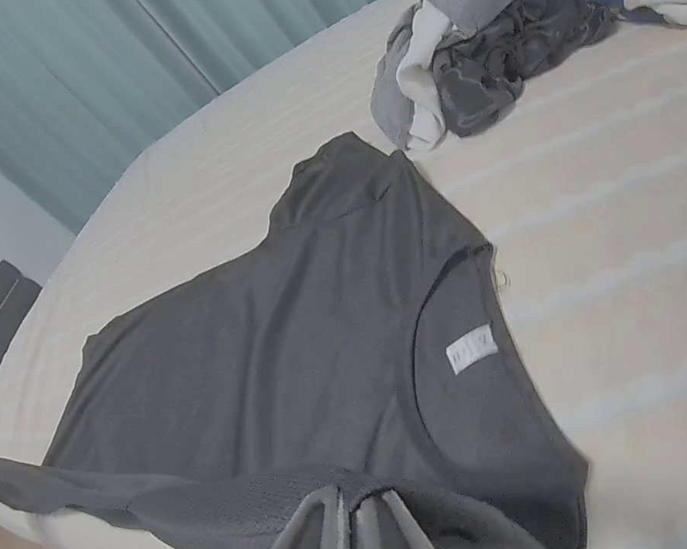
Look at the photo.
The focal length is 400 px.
Question: Can you tell if the spot at (x=66, y=154) is more than 370 cm away from the camera? Answer yes or no.
Answer: No

Question: Can you tell if the spot at (x=639, y=87) is more than 10 cm away from the camera? Answer yes or no.
Answer: Yes

Question: Can you tell if the spot at (x=134, y=402) is more than 20 cm away from the camera? Answer yes or no.
Answer: Yes

Question: Can you tell if the spot at (x=652, y=198) is more than 35 cm away from the camera? Answer yes or no.
Answer: No

Question: Can you tell if the spot at (x=137, y=423) is more than 60 cm away from the camera? Answer yes or no.
Answer: No

Question: Can you tell if the spot at (x=598, y=347) is more than 50 cm away from the camera? Answer yes or no.
Answer: No

Question: I want to know how far the spot at (x=591, y=2) is from the camera. In cm, please.
Answer: 36.3 cm

Question: What distance is there between the spot at (x=137, y=423) and the spot at (x=652, y=198)? In cm, please.
Answer: 51.7 cm

